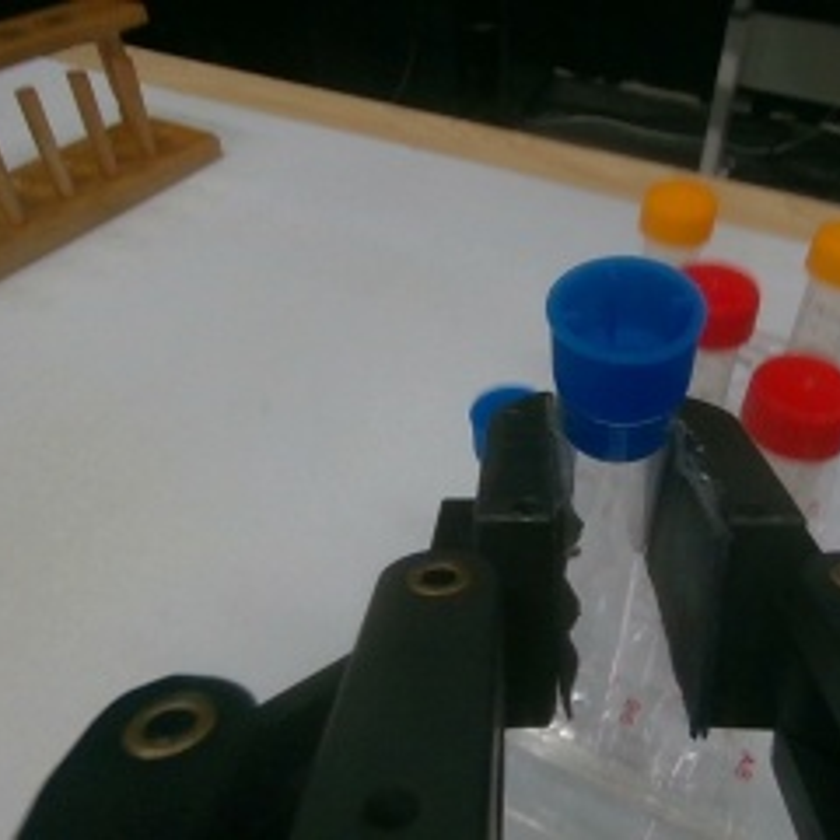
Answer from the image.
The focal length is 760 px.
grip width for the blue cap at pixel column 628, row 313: 0.013 m
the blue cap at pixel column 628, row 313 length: 0.022 m
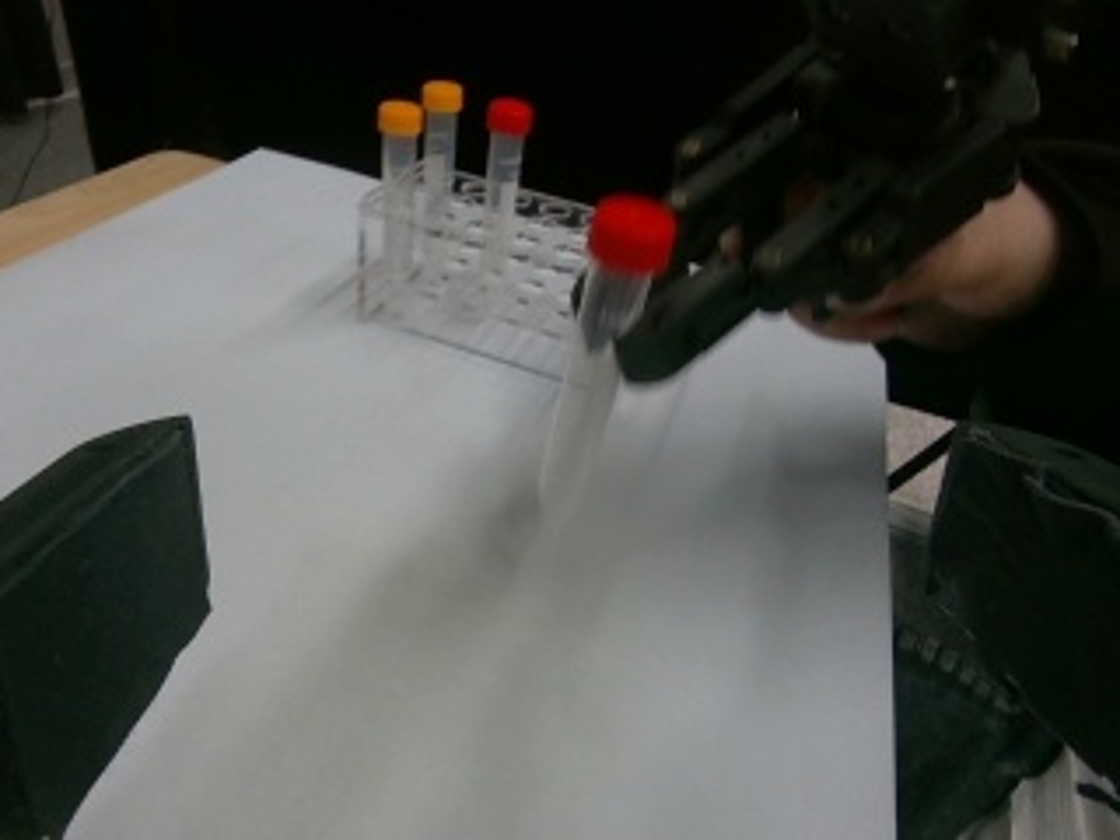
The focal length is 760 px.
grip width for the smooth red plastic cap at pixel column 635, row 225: 0.020 m
